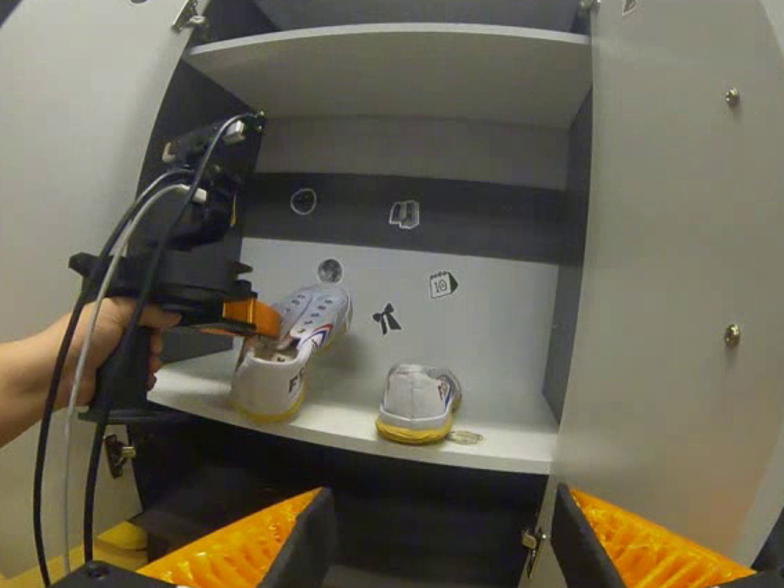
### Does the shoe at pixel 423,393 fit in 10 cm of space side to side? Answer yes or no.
Yes

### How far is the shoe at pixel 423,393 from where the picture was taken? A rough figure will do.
About 37 cm.

